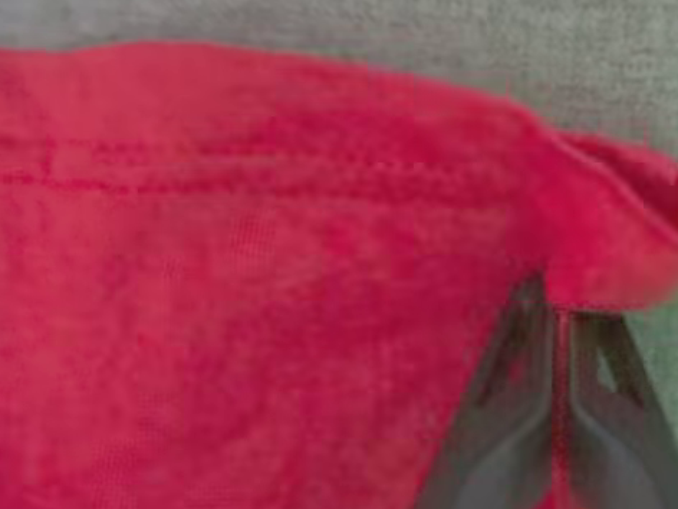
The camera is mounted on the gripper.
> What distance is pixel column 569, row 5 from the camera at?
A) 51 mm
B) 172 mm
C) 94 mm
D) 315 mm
C) 94 mm
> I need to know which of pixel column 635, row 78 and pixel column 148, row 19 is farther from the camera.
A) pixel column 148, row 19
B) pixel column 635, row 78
A) pixel column 148, row 19
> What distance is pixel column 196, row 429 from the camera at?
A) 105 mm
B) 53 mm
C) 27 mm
A) 105 mm
